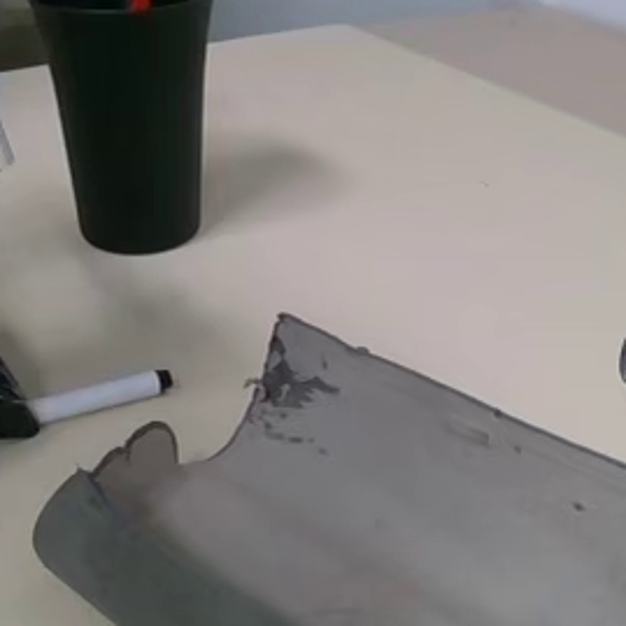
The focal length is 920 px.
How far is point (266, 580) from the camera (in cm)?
25.9
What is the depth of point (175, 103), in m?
0.409
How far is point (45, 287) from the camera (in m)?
0.413
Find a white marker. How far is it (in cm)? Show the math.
Pixel: (150, 385)
Endpoints: (33, 414), (171, 379)
Span in the image = √((171 − 33)² + (414 − 379)²) = 142 px
Actual span ≈ 5.2 cm
Depth = focal length × actual span / span in the image = 920 × 5.2 / 142 = 33.7 cm
